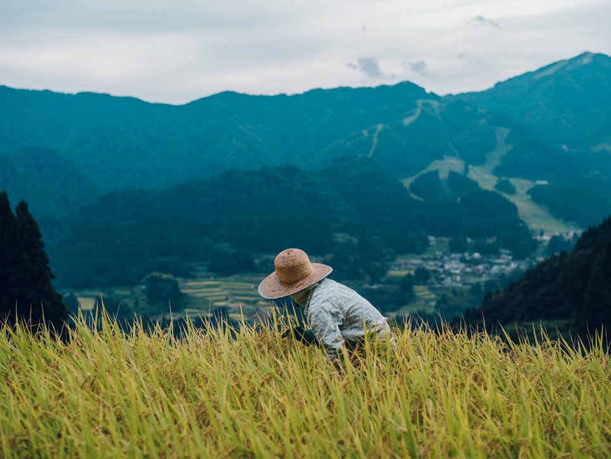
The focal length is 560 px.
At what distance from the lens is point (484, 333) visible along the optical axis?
4953mm

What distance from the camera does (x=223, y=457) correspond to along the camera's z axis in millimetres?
2798

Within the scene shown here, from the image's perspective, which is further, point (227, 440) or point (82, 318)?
point (82, 318)

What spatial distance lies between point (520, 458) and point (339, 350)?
66.9 inches

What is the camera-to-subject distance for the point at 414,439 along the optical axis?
9.38 ft

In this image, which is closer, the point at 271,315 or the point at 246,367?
the point at 246,367

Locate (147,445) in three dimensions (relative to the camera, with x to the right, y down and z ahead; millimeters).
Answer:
(-845, 1152, 3018)

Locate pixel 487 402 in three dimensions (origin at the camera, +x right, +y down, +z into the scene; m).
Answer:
(1.09, 1.03, 3.33)

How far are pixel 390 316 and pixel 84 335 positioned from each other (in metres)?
2.94

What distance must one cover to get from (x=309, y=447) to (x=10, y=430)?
1777 millimetres

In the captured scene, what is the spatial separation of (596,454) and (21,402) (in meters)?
3.36

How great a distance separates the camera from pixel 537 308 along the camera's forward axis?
50.5m

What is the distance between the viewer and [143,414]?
320 centimetres

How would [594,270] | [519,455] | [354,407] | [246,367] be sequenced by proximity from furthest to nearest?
[594,270] → [246,367] → [354,407] → [519,455]

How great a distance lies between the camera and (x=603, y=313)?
121 feet

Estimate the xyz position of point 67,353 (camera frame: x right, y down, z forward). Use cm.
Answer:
(-194, 101, 462)

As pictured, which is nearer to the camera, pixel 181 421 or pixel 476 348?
pixel 181 421

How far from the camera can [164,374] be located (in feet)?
13.4

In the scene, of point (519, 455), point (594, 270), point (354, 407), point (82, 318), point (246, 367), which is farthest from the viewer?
point (594, 270)

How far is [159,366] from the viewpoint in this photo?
13.6 feet

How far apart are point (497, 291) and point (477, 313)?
14.5 metres

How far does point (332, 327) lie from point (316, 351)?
0.25 metres

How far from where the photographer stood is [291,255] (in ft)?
15.1
